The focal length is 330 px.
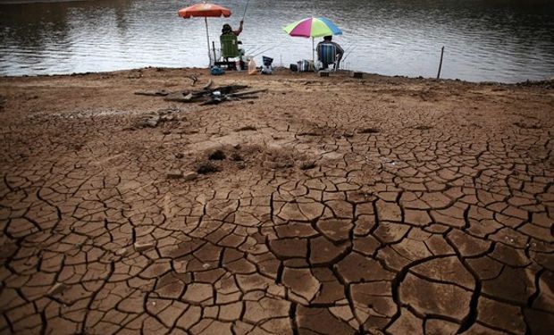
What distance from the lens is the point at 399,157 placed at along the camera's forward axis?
4578 mm

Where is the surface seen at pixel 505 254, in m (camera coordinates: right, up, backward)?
(2.00, -0.76, -2.87)

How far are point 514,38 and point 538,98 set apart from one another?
14835mm

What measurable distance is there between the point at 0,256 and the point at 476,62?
55.5 feet

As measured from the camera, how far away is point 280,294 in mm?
2564

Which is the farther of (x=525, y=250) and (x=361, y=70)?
(x=361, y=70)

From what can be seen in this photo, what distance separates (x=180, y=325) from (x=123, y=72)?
1159 cm

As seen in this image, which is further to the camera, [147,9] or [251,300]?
[147,9]

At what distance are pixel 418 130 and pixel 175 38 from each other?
18.9m

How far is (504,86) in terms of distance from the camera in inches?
387

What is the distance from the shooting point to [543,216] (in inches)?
130

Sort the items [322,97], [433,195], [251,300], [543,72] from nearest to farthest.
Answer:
[251,300]
[433,195]
[322,97]
[543,72]

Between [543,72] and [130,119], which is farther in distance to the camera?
[543,72]

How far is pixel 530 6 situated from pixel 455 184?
132 ft

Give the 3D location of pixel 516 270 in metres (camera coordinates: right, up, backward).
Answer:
(1.99, -0.85, -2.71)

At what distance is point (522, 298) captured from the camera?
2.48 metres

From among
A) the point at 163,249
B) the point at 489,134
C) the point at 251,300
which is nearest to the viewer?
the point at 251,300

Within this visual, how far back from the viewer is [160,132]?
18.4 feet

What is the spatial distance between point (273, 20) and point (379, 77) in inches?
746

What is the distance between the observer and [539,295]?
8.20 ft

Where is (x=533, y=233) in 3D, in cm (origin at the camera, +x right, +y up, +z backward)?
(243, -63, -310)

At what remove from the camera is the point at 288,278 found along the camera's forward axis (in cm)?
271

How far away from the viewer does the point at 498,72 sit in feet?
42.2
